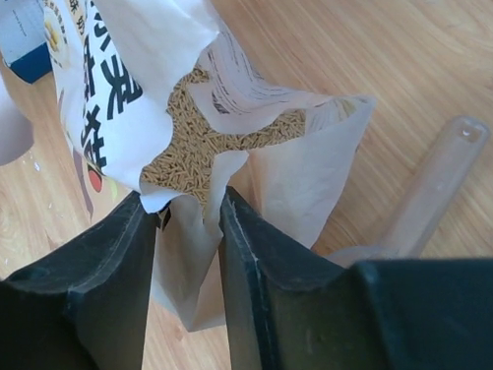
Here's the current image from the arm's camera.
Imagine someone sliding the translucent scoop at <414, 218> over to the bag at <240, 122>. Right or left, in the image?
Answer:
left
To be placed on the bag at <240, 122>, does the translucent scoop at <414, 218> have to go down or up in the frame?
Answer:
up
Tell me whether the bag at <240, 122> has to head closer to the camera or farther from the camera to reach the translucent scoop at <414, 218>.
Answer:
farther
